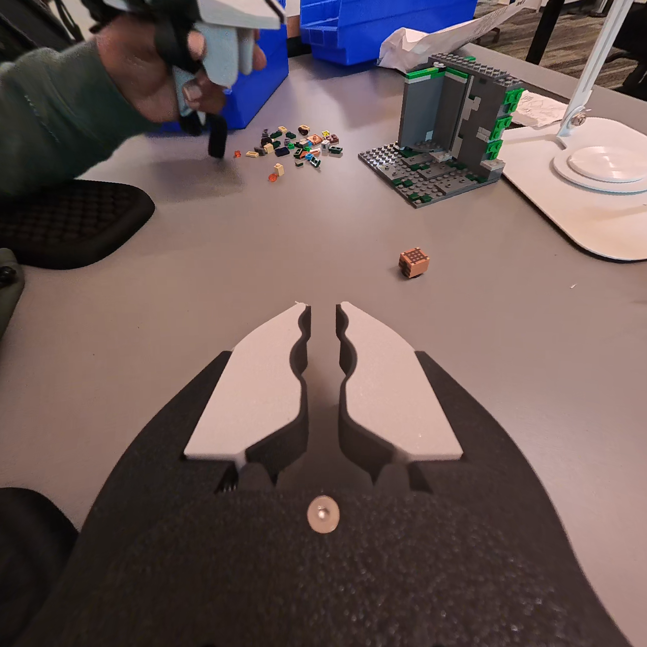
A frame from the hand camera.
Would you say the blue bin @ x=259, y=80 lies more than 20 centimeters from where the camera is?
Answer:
yes
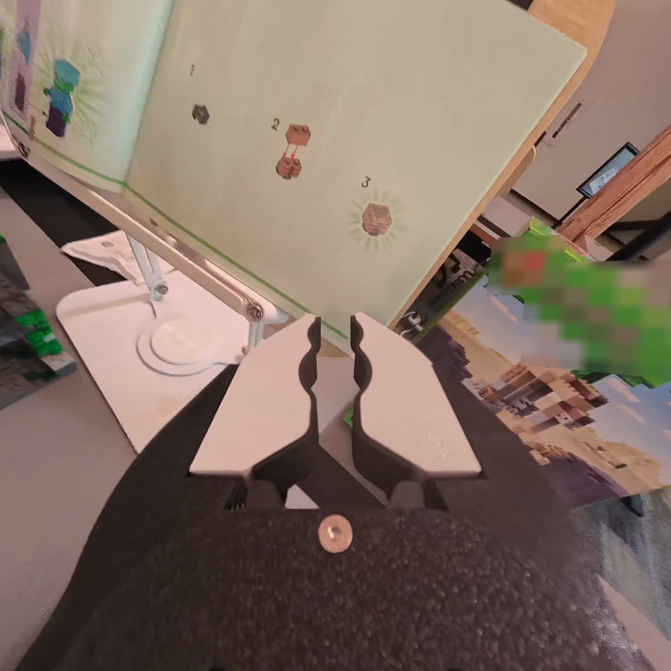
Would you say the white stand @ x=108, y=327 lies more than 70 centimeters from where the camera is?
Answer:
no
